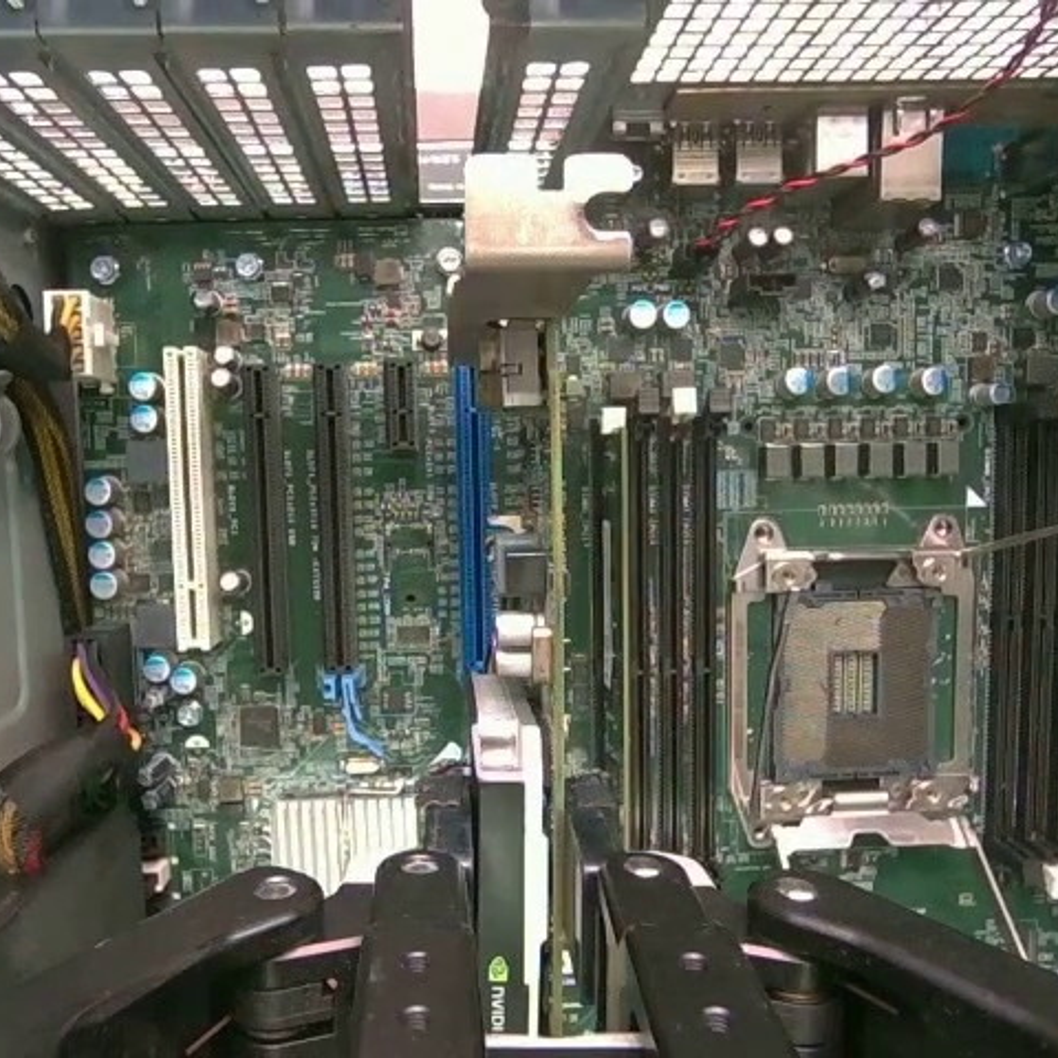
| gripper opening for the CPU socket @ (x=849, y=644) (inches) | 3.0 |
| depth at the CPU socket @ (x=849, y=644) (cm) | 26.4 |
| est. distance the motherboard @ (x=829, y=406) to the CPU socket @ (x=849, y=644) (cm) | 7.3 |
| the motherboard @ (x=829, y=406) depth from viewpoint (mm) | 260 |
